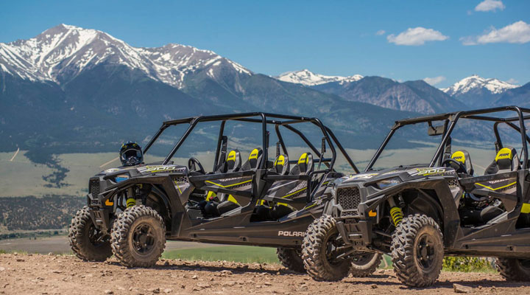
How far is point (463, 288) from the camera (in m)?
10.867
